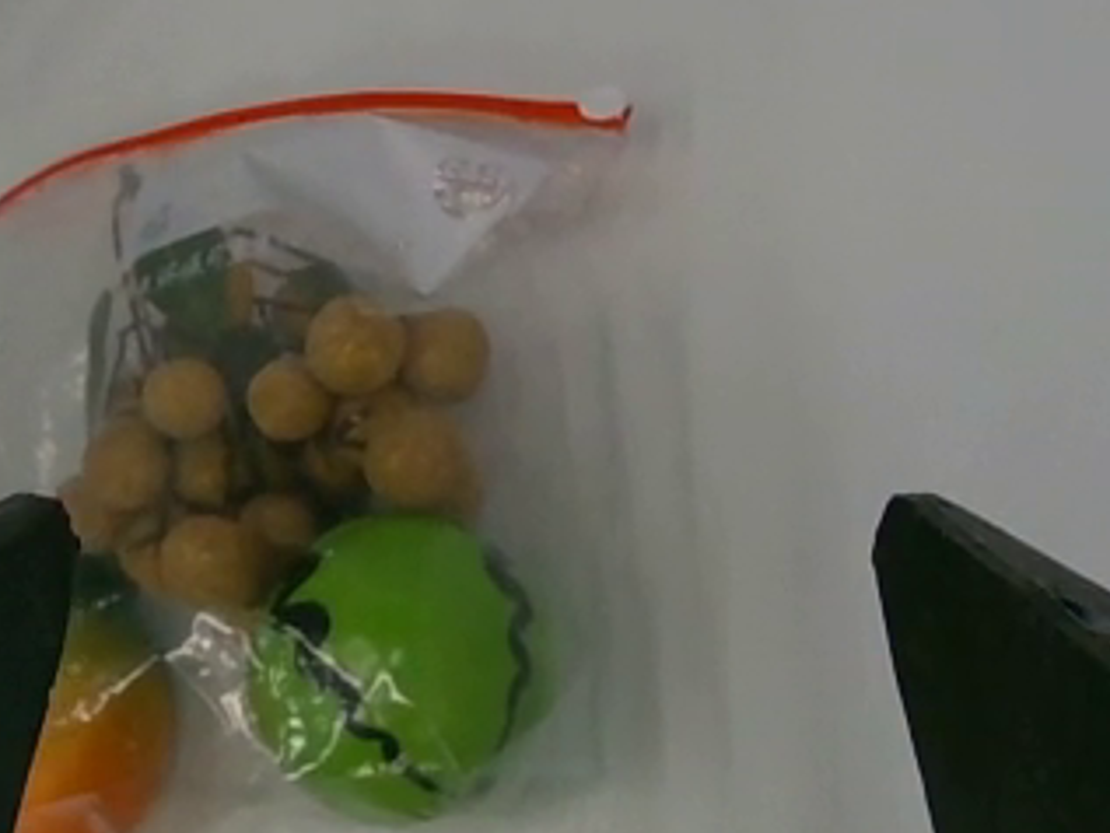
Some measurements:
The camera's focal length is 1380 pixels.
Is the green ball slimmer than 0.1 m? Return a boolean.

True

what move in the camera's directions, left/right, up/down and forward/back, gets the green ball seen at (400, 677) to where the red-orange zip strip seen at (530, 110) is?

0.035 m to the right; 0.162 m up; 0.136 m forward

